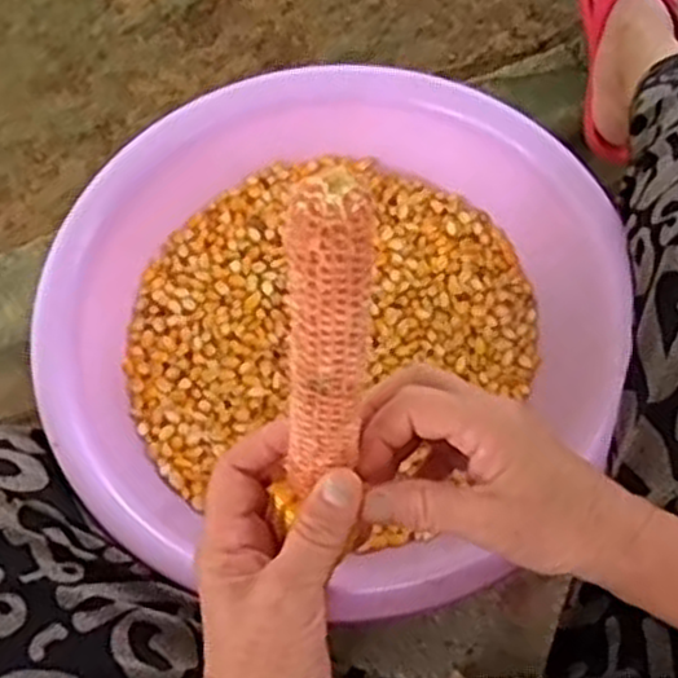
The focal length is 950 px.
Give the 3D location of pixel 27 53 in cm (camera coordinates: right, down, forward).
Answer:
(-31.2, -28.7, 98.0)

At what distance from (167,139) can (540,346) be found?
26.5 centimetres

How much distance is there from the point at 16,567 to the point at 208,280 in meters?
0.22

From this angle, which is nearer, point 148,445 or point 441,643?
point 148,445

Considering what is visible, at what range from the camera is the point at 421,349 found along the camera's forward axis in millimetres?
604

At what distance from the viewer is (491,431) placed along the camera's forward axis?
40.7 centimetres

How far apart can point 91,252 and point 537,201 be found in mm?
271

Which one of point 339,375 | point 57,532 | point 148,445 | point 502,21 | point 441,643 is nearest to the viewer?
point 339,375

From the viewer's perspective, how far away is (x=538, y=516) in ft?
1.30

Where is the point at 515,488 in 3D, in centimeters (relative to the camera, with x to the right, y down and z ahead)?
(7.5, 6.3, 39.8)

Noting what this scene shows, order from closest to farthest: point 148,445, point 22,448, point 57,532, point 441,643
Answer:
1. point 57,532
2. point 22,448
3. point 148,445
4. point 441,643

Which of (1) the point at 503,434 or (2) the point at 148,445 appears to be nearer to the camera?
(1) the point at 503,434

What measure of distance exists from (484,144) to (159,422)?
26.3 cm

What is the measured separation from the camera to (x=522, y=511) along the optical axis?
0.40m

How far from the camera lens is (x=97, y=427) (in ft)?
1.75

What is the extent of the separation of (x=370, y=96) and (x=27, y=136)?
47.6 centimetres

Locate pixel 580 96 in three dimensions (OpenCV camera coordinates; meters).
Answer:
(0.217, -0.218, 0.843)

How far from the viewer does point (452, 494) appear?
1.323 feet

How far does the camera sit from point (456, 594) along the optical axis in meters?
0.47

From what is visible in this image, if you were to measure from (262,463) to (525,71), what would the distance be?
57.3 centimetres

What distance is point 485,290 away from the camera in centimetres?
61.2

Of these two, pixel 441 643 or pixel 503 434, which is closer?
pixel 503 434

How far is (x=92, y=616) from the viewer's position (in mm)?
438
